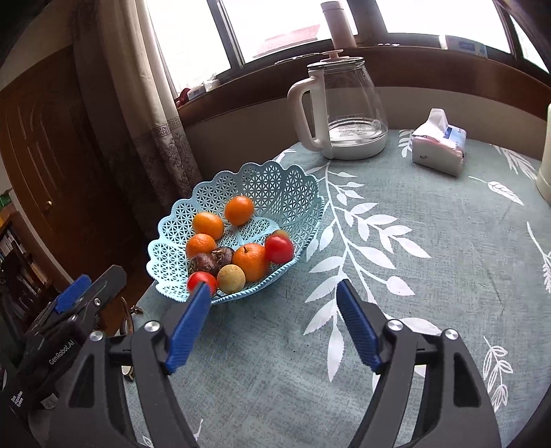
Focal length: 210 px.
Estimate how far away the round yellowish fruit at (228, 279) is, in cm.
18.9
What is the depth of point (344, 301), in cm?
9.5
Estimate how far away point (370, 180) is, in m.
0.289
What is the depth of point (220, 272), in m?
0.187
